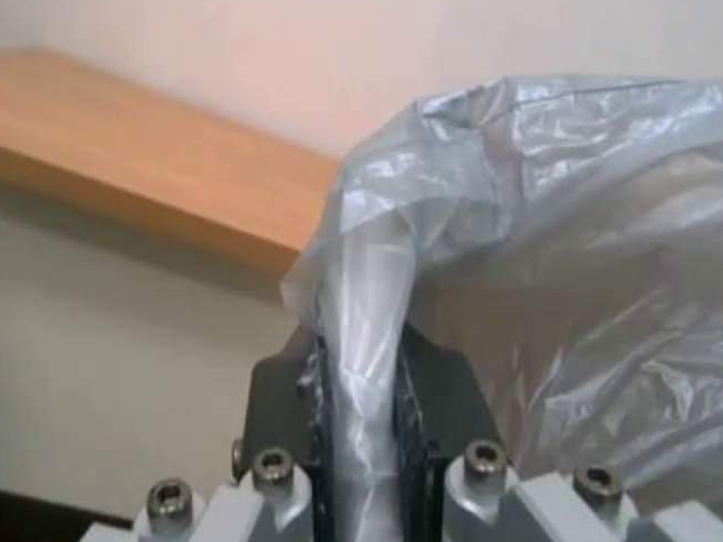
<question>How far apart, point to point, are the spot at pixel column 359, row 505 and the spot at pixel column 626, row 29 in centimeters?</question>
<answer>68.6 cm</answer>
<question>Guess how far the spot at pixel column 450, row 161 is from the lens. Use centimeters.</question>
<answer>14.8 cm</answer>
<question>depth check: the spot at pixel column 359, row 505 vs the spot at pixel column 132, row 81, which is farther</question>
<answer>the spot at pixel column 132, row 81</answer>
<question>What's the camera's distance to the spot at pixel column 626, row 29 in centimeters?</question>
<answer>67.2 cm</answer>
